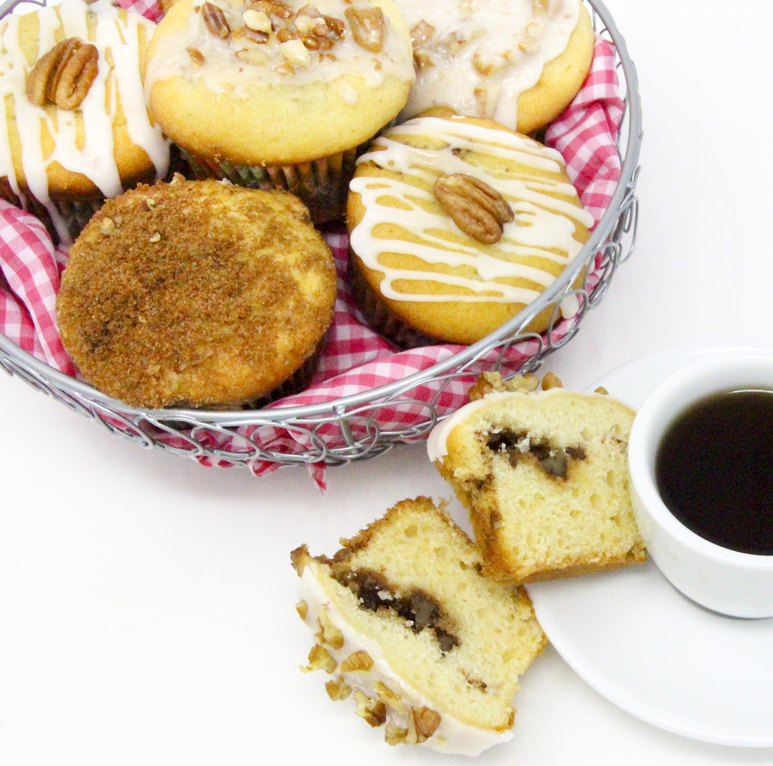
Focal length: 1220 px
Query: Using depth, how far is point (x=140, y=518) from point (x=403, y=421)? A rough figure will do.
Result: 3 inches.
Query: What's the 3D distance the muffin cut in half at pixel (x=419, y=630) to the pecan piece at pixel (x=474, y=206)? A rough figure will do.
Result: 5 inches.
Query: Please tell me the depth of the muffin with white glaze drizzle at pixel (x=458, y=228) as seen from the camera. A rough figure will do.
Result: 14 inches.
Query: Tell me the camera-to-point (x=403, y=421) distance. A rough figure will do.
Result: 13 inches.
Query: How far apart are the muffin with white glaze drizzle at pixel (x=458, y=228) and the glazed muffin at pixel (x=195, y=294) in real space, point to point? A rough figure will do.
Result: 3 inches.
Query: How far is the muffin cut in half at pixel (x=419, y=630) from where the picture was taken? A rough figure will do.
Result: 12 inches.
